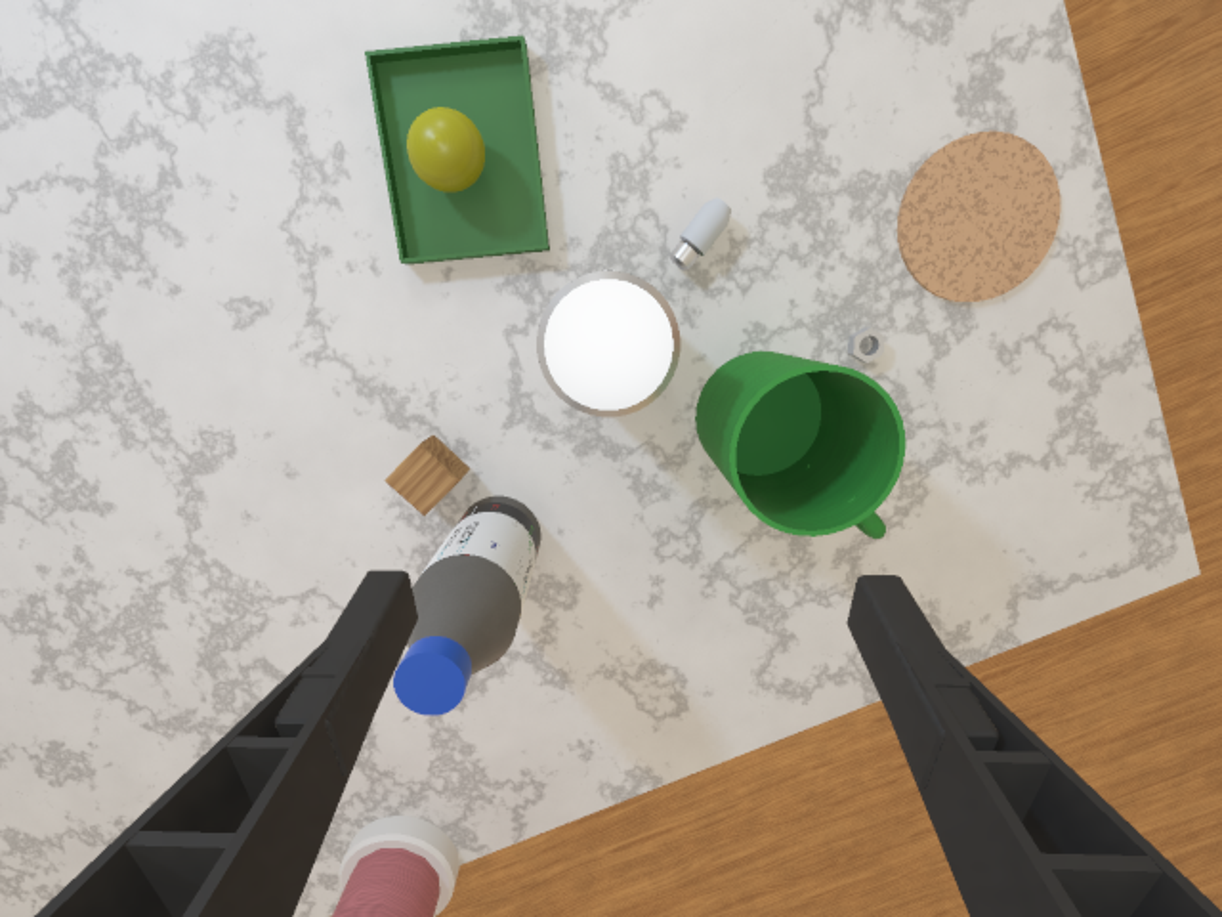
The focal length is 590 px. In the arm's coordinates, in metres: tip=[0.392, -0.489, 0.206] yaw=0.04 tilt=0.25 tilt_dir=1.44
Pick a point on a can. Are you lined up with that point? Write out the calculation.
Can: pixel (608, 344)
Where the gripper would land: (611, 395)
Error right in the picture ~ -0.002 m
Error up in the picture ~ 0.039 m
Picture right, in the arm's axes = (cos(yaw), sin(yaw)) = (cos(0.04), sin(0.04)) = (0.999, 0.040)
Picture up, in the arm's axes = (-sin(yaw), cos(yaw)) = (-0.040, 0.999)
Move = error right * picture right + error up * picture up = -0.002 * (0.999, 0.040) + 0.039 * (-0.040, 0.999) = (-0.004, 0.039) m
New position = tip + move = (0.392, -0.489) + (-0.004, 0.039) = (0.388, -0.450) m
Distance to move = sqrt((-0.004)**2 + 0.039**2) = 0.039 m
Lined up (within 0.02 m)? 0.039 >= 0.02, so no
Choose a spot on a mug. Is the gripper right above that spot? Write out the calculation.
Mug: pixel (802, 442)
Where the gripper would land: (611, 395)
Error right in the picture ~ 0.130 m
Error up in the picture ~ -0.031 m
Picture right, in the arm's axes = (cos(yaw), sin(yaw)) = (cos(0.04), sin(0.04)) = (0.999, 0.040)
Picture up, in the arm's axes = (-sin(yaw), cos(yaw)) = (-0.040, 0.999)
Move = error right * picture right + error up * picture up = 0.130 * (0.999, 0.040) + (-0.031) * (-0.040, 0.999) = (0.131, -0.026) m
New position = tip + move = (0.392, -0.489) + (0.131, -0.026) = (0.523, -0.515) m
Distance to move = sqrt(0.131**2 + (-0.026)**2) = 0.134 m
Lined up (within 0.02 m)? 0.134 >= 0.02, so no
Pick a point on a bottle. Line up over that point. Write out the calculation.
Bottle: pixel (468, 604)
Where the gripper would land: (611, 395)
Error right in the picture ~ -0.068 m
Error up in the picture ~ -0.080 m
Picture right, in the arm's axes = (cos(yaw), sin(yaw)) = (cos(0.04), sin(0.04)) = (0.999, 0.040)
Picture up, in the arm's axes = (-sin(yaw), cos(yaw)) = (-0.040, 0.999)
Move = error right * picture right + error up * picture up = -0.068 * (0.999, 0.040) + (-0.080) * (-0.040, 0.999) = (-0.065, -0.083) m
New position = tip + move = (0.392, -0.489) + (-0.065, -0.083) = (0.327, -0.572) m
Distance to move = sqrt((-0.065)**2 + (-0.083)**2) = 0.105 m
Lined up before the move (within 0.02 m)? 0.105 >= 0.02, so no
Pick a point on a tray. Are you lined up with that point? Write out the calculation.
Tray: pixel (506, 130)
Where the gripper would land: (611, 395)
Error right in the picture ~ -0.062 m
Error up in the picture ~ 0.159 m
Picture right, in the arm's axes = (cos(yaw), sin(yaw)) = (cos(0.04), sin(0.04)) = (0.999, 0.040)
Picture up, in the arm's axes = (-sin(yaw), cos(yaw)) = (-0.040, 0.999)
Move = error right * picture right + error up * picture up = -0.062 * (0.999, 0.040) + 0.159 * (-0.040, 0.999) = (-0.068, 0.156) m
New position = tip + move = (0.392, -0.489) + (-0.068, 0.156) = (0.324, -0.333) m
Distance to move = sqrt((-0.068)**2 + 0.156**2) = 0.170 m
Lined up (within 0.02 m)? 0.170 >= 0.02, so no
